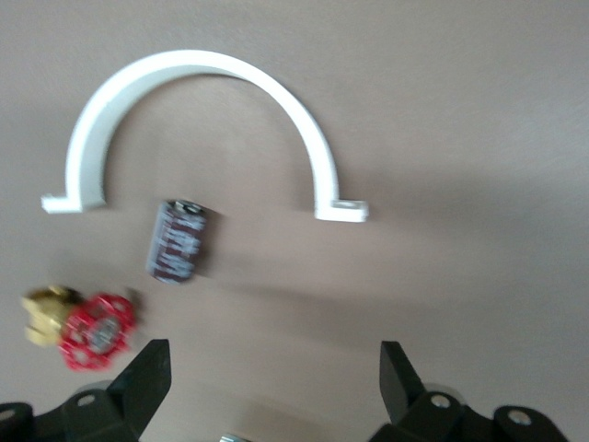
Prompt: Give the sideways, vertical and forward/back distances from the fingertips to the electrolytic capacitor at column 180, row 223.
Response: 5.8 cm to the left, 5.9 cm up, 4.9 cm forward

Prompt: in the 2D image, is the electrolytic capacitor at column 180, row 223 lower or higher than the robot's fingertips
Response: higher

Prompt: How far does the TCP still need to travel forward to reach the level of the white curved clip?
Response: 5.0 cm

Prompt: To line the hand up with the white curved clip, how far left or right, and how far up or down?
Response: 8.5 cm to the left, 13.8 cm up

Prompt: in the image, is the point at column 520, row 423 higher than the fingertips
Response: no

